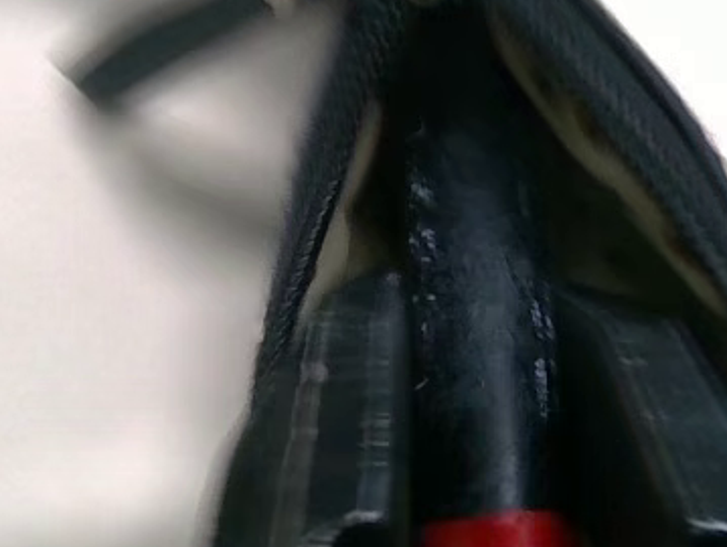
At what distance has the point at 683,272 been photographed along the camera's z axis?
0.080 m

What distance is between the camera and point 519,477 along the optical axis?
7.9 centimetres

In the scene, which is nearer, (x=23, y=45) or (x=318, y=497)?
(x=318, y=497)

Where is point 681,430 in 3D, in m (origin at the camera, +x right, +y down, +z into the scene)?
(0.026, 0.013, 0.065)

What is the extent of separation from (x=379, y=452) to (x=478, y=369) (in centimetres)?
2.3

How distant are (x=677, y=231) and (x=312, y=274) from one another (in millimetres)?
39

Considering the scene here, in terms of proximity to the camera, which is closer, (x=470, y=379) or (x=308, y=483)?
(x=308, y=483)

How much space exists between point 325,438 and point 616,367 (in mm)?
27

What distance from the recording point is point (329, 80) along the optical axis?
3.71 inches

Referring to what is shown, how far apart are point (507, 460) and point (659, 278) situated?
0.025 m

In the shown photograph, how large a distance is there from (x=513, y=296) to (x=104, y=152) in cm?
7.7

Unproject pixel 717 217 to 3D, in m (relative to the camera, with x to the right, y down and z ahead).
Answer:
(0.036, -0.006, 0.080)

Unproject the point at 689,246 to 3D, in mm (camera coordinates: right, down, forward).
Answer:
(33, -3, 79)

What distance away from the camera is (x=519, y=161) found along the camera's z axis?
0.095m

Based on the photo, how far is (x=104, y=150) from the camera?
133mm

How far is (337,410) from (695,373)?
0.108 ft

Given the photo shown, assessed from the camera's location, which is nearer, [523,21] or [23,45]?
[523,21]

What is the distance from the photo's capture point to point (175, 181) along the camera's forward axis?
0.139m

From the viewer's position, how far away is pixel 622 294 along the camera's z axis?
88 millimetres

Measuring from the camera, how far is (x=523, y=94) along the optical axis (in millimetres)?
95

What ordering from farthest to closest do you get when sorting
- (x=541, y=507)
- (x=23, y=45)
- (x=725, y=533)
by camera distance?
1. (x=23, y=45)
2. (x=541, y=507)
3. (x=725, y=533)

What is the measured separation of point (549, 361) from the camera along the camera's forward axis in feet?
0.284

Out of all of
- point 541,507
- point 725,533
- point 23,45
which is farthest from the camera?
point 23,45
